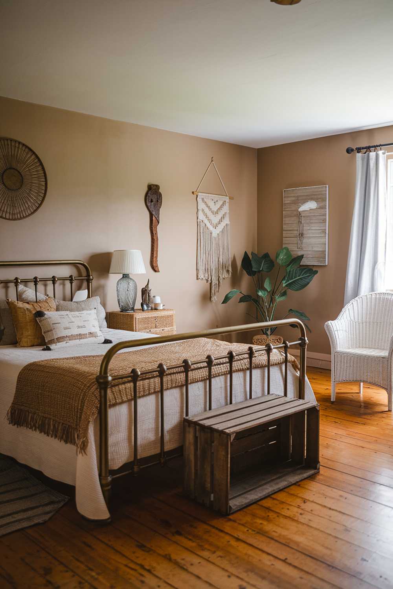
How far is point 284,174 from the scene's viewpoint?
6.29 meters

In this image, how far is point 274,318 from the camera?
6492mm

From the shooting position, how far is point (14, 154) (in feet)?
14.0

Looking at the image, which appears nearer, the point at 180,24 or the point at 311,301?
the point at 180,24

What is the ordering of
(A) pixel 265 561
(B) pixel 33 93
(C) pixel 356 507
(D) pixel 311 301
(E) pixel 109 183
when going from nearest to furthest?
(A) pixel 265 561 → (C) pixel 356 507 → (B) pixel 33 93 → (E) pixel 109 183 → (D) pixel 311 301

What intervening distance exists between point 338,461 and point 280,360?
0.71m

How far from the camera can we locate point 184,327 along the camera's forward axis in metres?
5.79

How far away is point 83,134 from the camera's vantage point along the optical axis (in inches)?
188

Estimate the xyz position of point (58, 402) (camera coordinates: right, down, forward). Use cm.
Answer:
(-70, 55, 268)

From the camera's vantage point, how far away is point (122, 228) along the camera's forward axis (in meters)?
5.14

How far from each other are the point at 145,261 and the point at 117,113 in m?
1.45

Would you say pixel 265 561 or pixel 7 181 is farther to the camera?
pixel 7 181

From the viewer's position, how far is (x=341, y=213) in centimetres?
577

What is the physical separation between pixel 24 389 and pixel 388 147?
14.1 ft

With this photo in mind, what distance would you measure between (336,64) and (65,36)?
70.8 inches

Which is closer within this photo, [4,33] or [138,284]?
[4,33]

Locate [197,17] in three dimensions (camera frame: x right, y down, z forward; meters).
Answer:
(0.01, -1.49, 2.83)

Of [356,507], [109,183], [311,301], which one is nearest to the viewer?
[356,507]

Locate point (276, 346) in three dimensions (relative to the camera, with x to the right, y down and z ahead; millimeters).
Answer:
(521, 341, 3430)

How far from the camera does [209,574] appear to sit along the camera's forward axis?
2.10 metres

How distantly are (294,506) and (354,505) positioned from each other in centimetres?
30

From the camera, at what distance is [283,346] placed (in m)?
3.34

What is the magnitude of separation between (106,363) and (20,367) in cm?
94
